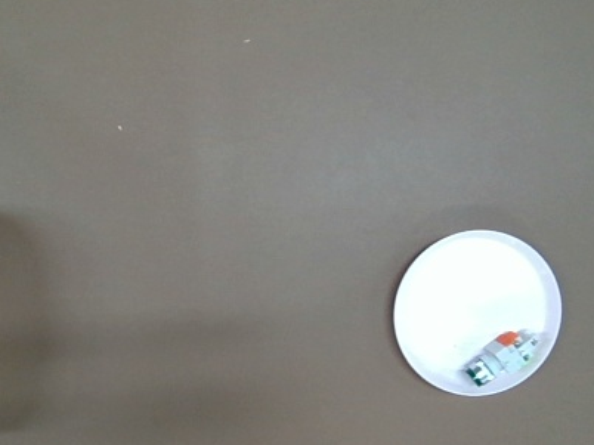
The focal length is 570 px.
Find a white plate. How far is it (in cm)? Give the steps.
Location: (476, 286)
Opposite edges: (395, 313), (560, 313)
Apparent size = 560 − 395 = 165 px
Real size ≈ 18.6 cm
Distance from the camera = focal length × real size / apparent size = 570 × 18.6 / 165 = 64.3 cm
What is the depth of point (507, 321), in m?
0.65
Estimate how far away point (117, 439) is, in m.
0.67
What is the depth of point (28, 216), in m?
0.64
